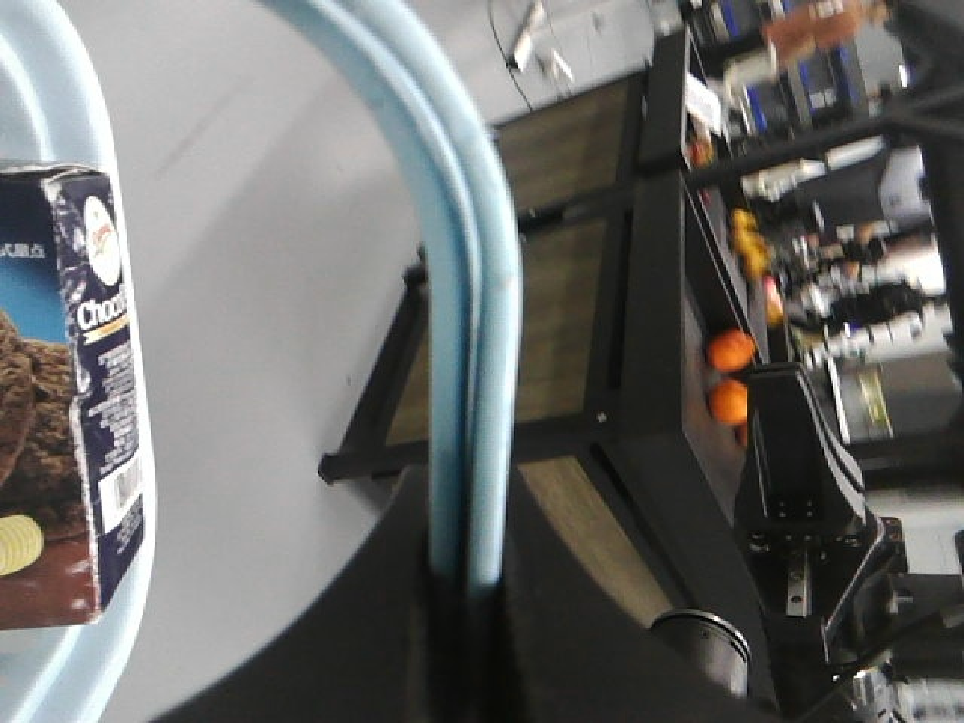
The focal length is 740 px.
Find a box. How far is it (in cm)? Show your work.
Location: (71, 512)
Edges: (71, 166), (71, 622)
Size in the image = 622 - 166 = 456 px
Physical size: about 11.7 cm
Depth = focal length * physical size / size in the image = 740 * 11.7 / 456 = 19.0 cm
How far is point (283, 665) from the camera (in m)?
0.065
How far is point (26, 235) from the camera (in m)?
0.177
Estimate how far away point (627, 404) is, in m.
1.200
